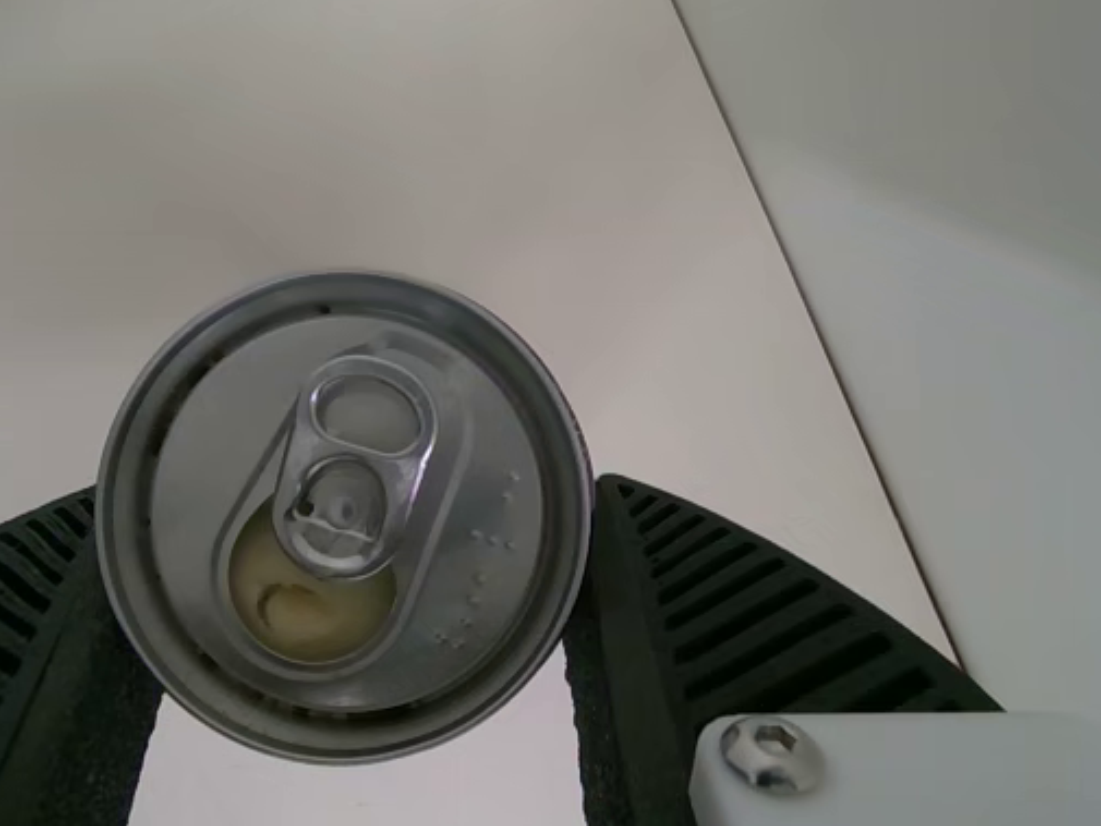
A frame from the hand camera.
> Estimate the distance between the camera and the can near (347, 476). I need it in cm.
Its depth is about 9.5 centimeters.
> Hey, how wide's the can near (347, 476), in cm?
roughly 5.6 centimeters
